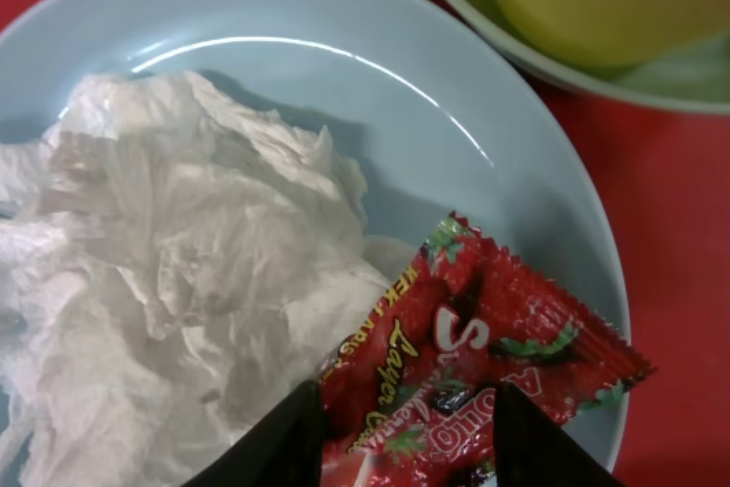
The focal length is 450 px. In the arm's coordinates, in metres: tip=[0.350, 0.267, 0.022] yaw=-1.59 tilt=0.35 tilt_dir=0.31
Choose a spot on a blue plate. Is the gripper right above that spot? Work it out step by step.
Blue plate: at (364, 62)
Spot straight below the gripper: (406, 402)
Error right in the picture ≈ -0.013 m
Error up in the picture ≈ 0.077 m
Picture right, in the arm's axes = (cos(yaw), sin(yaw)) = (cos(-1.59), sin(-1.59)) = (-0.019, -1.000)
Picture up, in the arm's axes = (-sin(yaw), cos(yaw)) = (1.000, -0.019)
Move = error right * picture right + error up * picture up = -0.013 * (-0.019, -1.000) + 0.077 * (1.000, -0.019) = (0.077, 0.012) m
Target = tip + move = (0.350, 0.267) + (0.077, 0.012) = (0.427, 0.279) m
Distance to move = sqrt(0.077^2 + 0.012^2) = 0.078 m
Lined up (within 0.02 m)? 0.078 >= 0.02, so no
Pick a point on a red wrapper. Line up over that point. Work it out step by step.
Red wrapper: at (474, 324)
Spot straight below the gripper: (406, 402)
Error right in the picture ≈ 0.014 m
Error up in the picture ≈ 0.021 m
Picture right, in the arm's axes = (cos(yaw), sin(yaw)) = (cos(-1.59), sin(-1.59)) = (-0.019, -1.000)
Picture up, in the arm's axes = (-sin(yaw), cos(yaw)) = (1.000, -0.019)
Move = error right * picture right + error up * picture up = 0.014 * (-0.019, -1.000) + 0.021 * (1.000, -0.019) = (0.021, -0.014) m
Target = tip + move = (0.350, 0.267) + (0.021, -0.014) = (0.371, 0.253) m
Distance to move = sqrt(0.021^2 + (-0.014)^2) = 0.025 m
Lined up before moving (within 0.02 m)? 0.025 >= 0.02, so no
